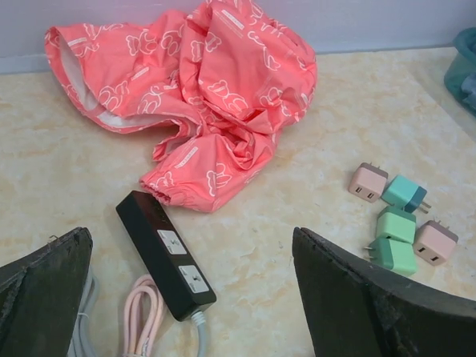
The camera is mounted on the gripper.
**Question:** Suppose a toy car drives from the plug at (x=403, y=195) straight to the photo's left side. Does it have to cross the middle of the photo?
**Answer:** yes

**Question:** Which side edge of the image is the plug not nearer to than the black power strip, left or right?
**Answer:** left

